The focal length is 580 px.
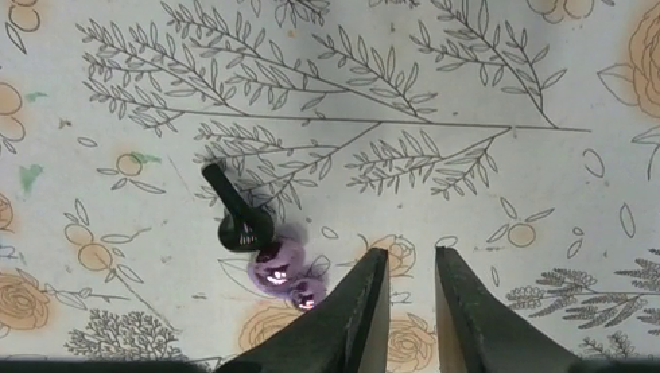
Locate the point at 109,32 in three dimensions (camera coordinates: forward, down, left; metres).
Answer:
(0.184, -0.046, 0.065)

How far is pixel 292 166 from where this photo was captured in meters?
0.19

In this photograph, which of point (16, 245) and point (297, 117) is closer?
point (297, 117)

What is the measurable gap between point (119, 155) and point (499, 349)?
0.16 m

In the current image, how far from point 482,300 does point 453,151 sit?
8.6 centimetres

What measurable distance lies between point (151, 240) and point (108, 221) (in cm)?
1.6

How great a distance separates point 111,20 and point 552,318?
0.17m

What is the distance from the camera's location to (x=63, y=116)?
0.20 m

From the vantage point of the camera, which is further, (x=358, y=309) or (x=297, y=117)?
(x=297, y=117)

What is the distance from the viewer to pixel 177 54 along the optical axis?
0.601 feet

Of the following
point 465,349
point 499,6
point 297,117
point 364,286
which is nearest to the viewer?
point 465,349

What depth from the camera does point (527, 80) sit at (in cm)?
16.7

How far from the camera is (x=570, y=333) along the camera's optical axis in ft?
0.67

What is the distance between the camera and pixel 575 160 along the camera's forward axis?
6.89 inches

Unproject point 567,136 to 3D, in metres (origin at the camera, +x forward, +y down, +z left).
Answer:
(0.172, -0.015, -0.073)

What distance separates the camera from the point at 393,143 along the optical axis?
0.18 m

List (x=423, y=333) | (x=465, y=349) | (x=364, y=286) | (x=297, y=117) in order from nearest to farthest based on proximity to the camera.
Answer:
(x=465, y=349), (x=364, y=286), (x=297, y=117), (x=423, y=333)

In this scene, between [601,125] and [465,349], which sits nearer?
[465,349]

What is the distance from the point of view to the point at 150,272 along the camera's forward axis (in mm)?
222

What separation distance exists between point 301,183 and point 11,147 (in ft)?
0.32

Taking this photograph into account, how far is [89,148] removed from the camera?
8.00 inches

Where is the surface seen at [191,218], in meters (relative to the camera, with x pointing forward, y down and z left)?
(0.209, 0.011, 0.046)

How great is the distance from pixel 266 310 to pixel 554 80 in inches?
5.15
